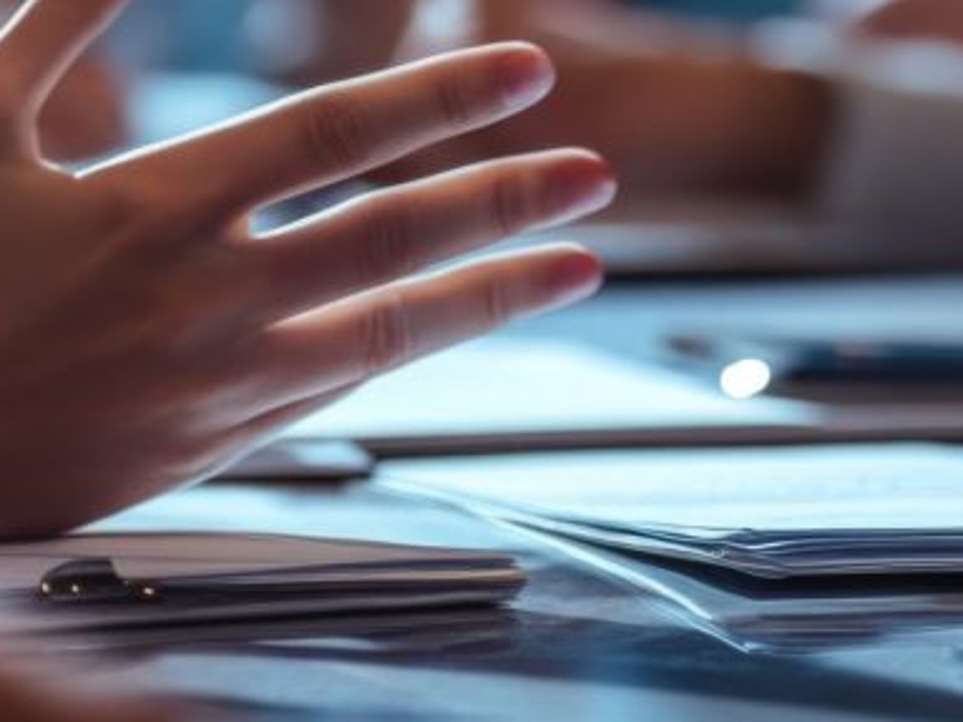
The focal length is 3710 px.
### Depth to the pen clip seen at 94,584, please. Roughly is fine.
~90 cm

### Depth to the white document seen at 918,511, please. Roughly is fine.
~96 cm

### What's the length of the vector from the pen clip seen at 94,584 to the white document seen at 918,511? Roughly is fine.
~21 cm

